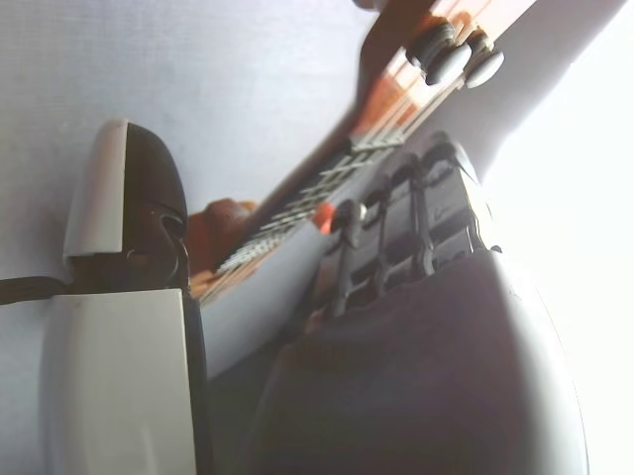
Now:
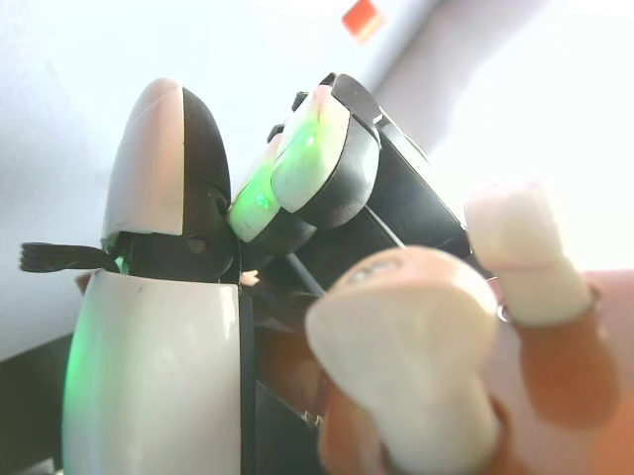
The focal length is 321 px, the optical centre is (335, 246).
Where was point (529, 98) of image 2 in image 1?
[559, 154]
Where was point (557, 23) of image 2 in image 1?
[578, 79]
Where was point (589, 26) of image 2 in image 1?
[616, 77]
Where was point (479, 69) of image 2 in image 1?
[498, 132]
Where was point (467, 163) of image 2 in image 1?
[498, 223]
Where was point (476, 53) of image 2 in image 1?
[493, 118]
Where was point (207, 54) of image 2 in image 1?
[222, 171]
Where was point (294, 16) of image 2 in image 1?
[307, 117]
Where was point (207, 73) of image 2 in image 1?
[223, 188]
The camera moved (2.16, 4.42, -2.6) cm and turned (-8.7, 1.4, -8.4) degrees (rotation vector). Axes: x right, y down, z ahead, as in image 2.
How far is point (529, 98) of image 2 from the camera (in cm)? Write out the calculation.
In image 1: (559, 154)
Lens distortion: small
Corrected for the turn = (559, 154) rotated by (8.7, -1.4, 8.4) degrees = (573, 136)
Parallax in x = 573 − 529 = 44 px
Pixels from centre = 573 − 335 = 238 px
Depth = (focal length × move right − pixels from centre × move ahead) / parallax = (321 × 2.16 − 238 × (-2.6)) / 44 = (693.36 − (-618.8)) / 44 = 1312.16 / 44 = 29.8 cm
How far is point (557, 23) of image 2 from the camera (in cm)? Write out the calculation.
In image 1: (578, 79)
Lens distortion: small
Corrected for the turn = (578, 79) rotated by (8.7, -1.4, 8.4) degrees = (613, 57)
Parallax in x = 613 − 557 = 56 px
Pixels from centre = 613 − 335 = 278 px
Depth = (focal length × move right − pixels from centre × move ahead) / parallax = (321 × 2.16 − 278 × (-2.6)) / 56 = (693.36 − (-722.8)) / 56 = 1416.16 / 56 = 25.3 cm
